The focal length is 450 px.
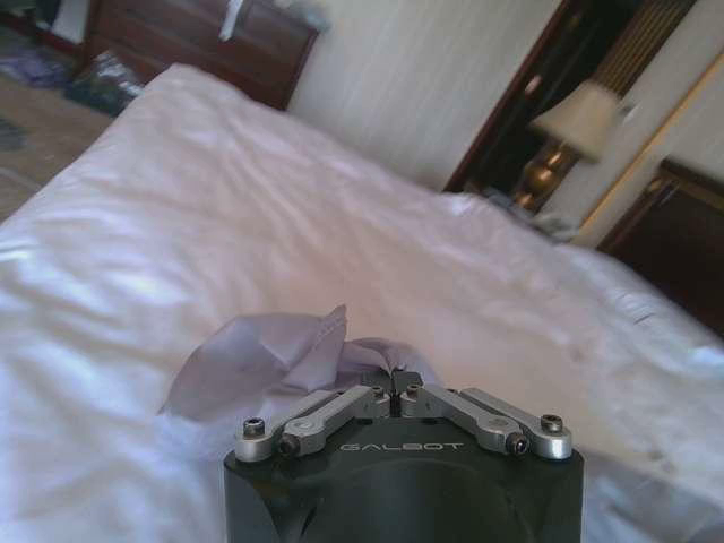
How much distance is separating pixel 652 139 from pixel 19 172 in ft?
9.363

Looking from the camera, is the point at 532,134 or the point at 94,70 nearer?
the point at 94,70

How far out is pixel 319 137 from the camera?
152.0cm

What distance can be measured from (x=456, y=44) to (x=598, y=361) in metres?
3.062

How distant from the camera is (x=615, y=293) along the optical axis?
5.646 ft

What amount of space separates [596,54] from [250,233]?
3.517m

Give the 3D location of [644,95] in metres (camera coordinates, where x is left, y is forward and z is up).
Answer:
(-1.531, 2.408, 0.995)

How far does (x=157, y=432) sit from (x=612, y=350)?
99.5cm

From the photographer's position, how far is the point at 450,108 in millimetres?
3600

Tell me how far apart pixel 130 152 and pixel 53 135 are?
162.2 cm

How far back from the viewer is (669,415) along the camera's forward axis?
85.2 centimetres

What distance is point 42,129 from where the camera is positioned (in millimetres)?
1953

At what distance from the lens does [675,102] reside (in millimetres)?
2233

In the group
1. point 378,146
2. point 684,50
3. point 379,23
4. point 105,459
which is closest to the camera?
point 105,459

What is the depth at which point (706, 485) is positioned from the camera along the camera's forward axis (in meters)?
0.723

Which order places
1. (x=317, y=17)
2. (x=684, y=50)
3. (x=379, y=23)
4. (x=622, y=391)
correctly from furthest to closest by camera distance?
(x=379, y=23) → (x=317, y=17) → (x=684, y=50) → (x=622, y=391)

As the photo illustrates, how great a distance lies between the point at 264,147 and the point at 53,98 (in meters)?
1.823

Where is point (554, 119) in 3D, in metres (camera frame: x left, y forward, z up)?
(-1.036, 2.401, 0.860)

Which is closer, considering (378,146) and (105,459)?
(105,459)

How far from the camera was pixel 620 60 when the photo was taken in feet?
8.507

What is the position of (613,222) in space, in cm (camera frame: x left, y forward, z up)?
(-131.0, 232.1, 29.1)

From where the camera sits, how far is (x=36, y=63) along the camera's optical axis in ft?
7.649

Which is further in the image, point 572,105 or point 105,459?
point 572,105
